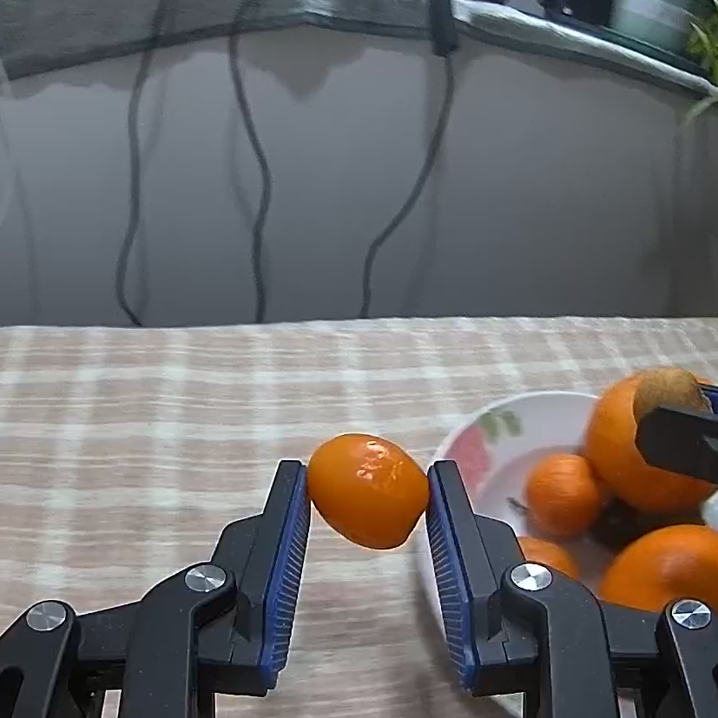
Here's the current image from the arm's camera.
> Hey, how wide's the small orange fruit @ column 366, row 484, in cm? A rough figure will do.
3 centimetres
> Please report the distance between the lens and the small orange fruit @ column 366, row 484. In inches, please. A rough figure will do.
4 inches
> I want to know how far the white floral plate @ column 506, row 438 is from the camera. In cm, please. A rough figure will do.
25 centimetres
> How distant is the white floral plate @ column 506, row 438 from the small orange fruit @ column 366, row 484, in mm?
154 millimetres
